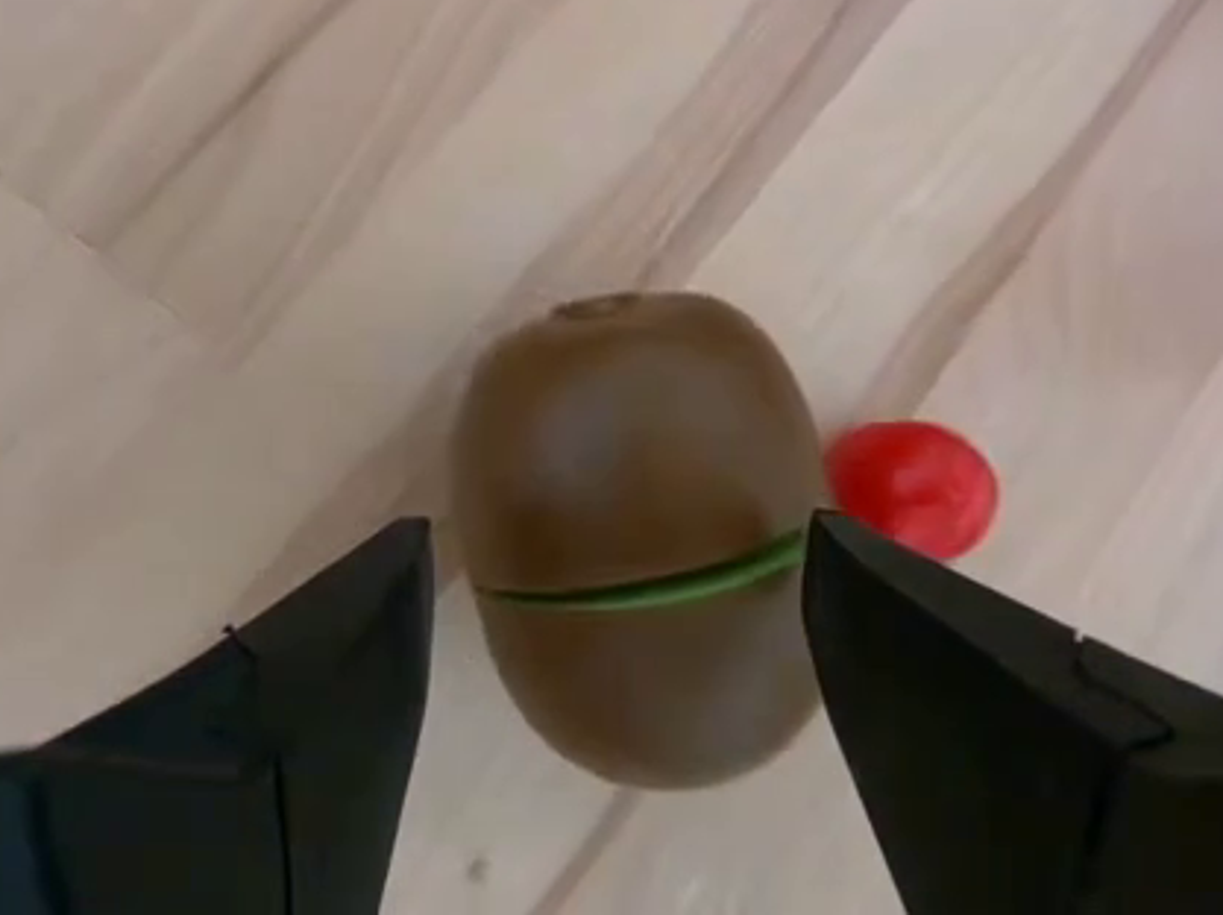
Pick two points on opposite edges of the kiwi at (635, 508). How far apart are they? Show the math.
Real size ≈ 7.0 cm
Endpoints: (628, 783), (642, 293)
Apparent size = √((642 - 628)² + (783 - 293)²) = 490 px
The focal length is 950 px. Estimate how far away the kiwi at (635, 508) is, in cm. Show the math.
Depth = focal length × real size / apparent size = 950 × 7.0 / 490 = 13.6 cm
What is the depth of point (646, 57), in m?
0.162
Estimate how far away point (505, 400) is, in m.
0.135
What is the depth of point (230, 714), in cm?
6.2
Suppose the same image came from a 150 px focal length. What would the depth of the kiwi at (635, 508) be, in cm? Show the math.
Depth = focal length × real size / apparent size = 150 × 7.0 / 490 = 2.1 cm
